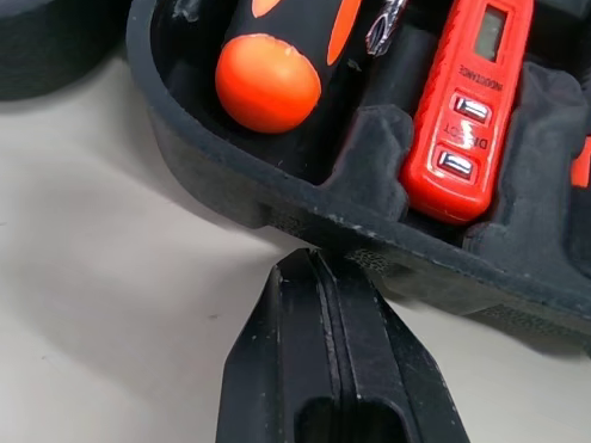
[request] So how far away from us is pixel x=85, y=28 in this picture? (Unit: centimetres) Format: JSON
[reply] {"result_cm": 9.6}
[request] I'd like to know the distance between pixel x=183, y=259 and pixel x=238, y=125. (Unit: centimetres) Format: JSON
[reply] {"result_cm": 3.1}
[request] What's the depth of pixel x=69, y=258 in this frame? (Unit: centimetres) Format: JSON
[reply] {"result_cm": 9.5}
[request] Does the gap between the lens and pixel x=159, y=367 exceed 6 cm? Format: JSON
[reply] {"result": true}
